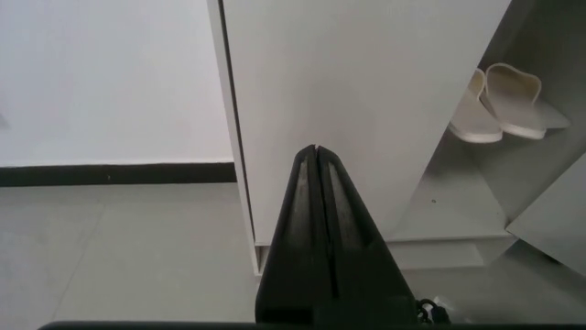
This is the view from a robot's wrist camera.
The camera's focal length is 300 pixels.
<question>Which is nearer to us in this shot, the point at 222,63 or the point at 158,100?</question>
<answer>The point at 222,63</answer>
<question>Which is nearer to us in this shot, the point at 414,221 or the point at 233,39?</question>
<answer>The point at 233,39</answer>
<question>Which is nearer to us in this shot, the point at 141,60 or the point at 380,166?</question>
<answer>The point at 380,166</answer>
<question>Report the depth value at the point at 453,193.</question>
<answer>59.7 centimetres</answer>
<question>What is the true 3D distance from the point at 453,193 to the point at 222,63?</question>
<answer>53.0 centimetres</answer>
